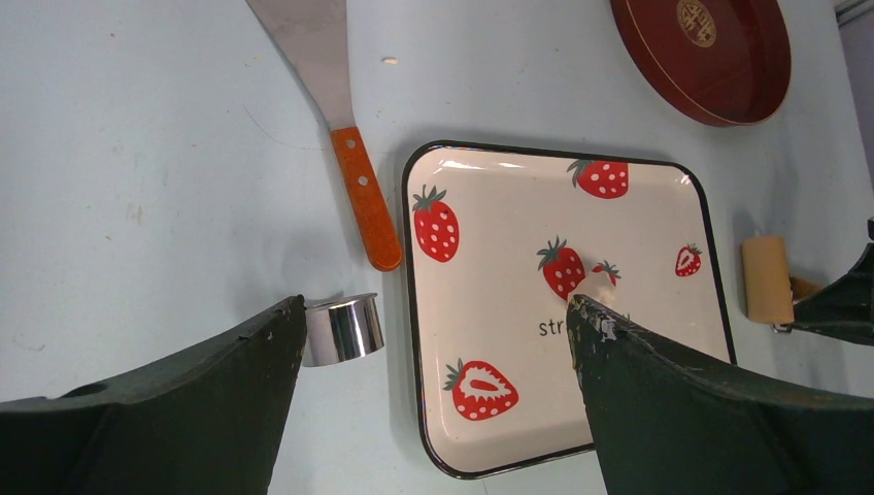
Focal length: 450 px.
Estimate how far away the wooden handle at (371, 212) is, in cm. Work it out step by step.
Real size ≈ 11.7 cm
Endpoints: (345, 128), (390, 271)
Apparent size = √((390 - 345)² + (271 - 128)²) = 150 px
Depth = focal length · real size / apparent size = 450 · 11.7 / 150 = 35.1 cm
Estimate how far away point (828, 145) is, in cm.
64.4
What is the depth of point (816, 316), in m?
0.467
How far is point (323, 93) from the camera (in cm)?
35.2
